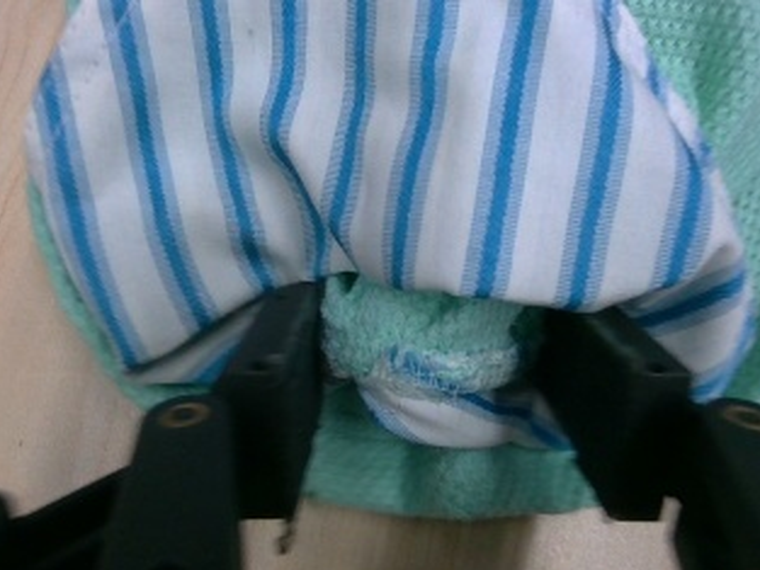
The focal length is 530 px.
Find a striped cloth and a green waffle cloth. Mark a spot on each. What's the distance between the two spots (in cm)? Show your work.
Striped cloth: at (426, 144), depth ≈ 7.4 cm
Green waffle cloth: at (758, 57), depth ≈ 8.0 cm
Offset in the image plane ≈ 5.3 cm
Depth offset = 8.0 - 7.4 = 0.6 cm
Total distance = sqrt(offset in the image plane^2 + depth offset^2) = sqrt(5.3^2 + 0.6^2) = 5.3 cm
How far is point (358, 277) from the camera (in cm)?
8.7
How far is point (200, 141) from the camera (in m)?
0.082
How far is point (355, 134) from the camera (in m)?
0.078
